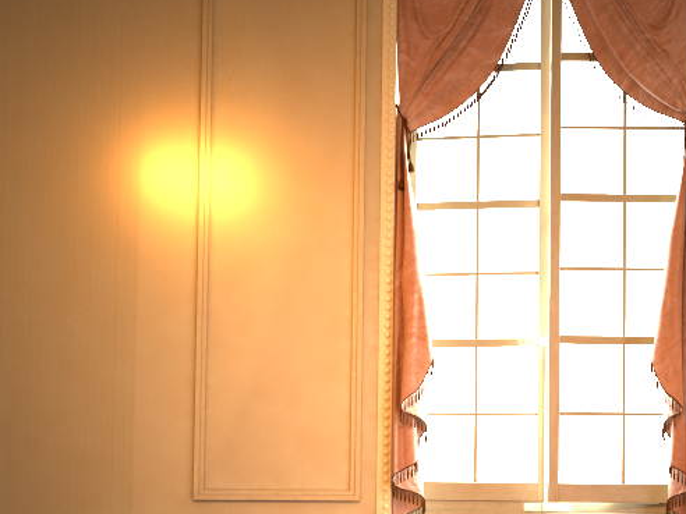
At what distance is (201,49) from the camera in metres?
5.50

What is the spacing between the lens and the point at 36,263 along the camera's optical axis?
517 centimetres

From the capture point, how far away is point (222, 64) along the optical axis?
18.0 ft

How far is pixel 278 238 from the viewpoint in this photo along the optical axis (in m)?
5.40

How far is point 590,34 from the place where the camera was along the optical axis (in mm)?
5396

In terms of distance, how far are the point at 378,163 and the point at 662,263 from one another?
1.31 meters

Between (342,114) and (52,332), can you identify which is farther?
(342,114)

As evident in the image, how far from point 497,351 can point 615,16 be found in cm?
152

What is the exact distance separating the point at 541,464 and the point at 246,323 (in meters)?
1.41

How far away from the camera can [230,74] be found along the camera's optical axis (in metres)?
5.50

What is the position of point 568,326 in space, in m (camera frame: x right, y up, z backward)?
(0.97, -0.30, -5.29)

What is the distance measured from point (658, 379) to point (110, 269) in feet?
7.54

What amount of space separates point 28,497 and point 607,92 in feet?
9.75

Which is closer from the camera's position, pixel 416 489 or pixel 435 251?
pixel 416 489

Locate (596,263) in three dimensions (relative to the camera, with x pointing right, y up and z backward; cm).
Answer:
(110, -3, -533)

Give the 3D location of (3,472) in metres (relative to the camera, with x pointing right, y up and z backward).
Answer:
(-1.34, -0.86, -4.99)

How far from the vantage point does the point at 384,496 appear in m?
5.20

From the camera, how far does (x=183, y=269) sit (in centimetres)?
533

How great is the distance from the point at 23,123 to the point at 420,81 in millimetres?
1651

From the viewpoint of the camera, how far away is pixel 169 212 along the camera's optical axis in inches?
211
